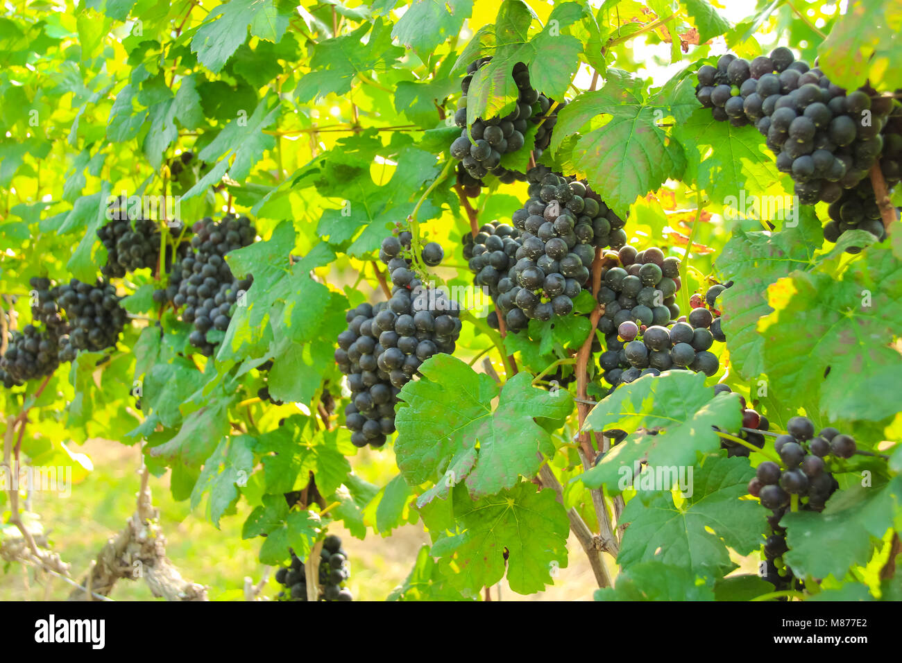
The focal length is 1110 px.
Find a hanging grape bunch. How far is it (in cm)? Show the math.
Pixel: (393, 341)
Endpoints: (356, 446), (430, 242)
Apparent size = sqrt((430 - 356)^2 + (446 - 242)^2) = 217 px
Actual size: about 17.5 cm
Depth = focal length * actual size / apparent size = 1110 * 17.5 / 217 = 89.5 cm
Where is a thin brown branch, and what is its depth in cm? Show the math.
Pixel: (882, 195)
Endpoints: (874, 164), (889, 229)
Apparent size = sqrt((889 - 874)^2 + (229 - 164)^2) = 67 px
Actual size: about 4.3 cm
Depth = focal length * actual size / apparent size = 1110 * 4.3 / 67 = 71.2 cm
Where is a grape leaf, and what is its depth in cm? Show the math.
Pixel: (469, 424)
Endpoints: (399, 433), (568, 413)
Apparent size = sqrt((568 - 399)^2 + (433 - 413)^2) = 170 px
Actual size: about 12.7 cm
Depth = focal length * actual size / apparent size = 1110 * 12.7 / 170 = 82.9 cm
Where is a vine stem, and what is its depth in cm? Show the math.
Pixel: (585, 357)
Endpoints: (585, 456), (598, 247)
Apparent size = sqrt((598 - 585)^2 + (456 - 247)^2) = 209 px
Actual size: about 16.4 cm
Depth = focal length * actual size / apparent size = 1110 * 16.4 / 209 = 87.1 cm
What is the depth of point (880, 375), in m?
0.668
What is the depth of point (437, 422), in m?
0.834
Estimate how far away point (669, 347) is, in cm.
80.1
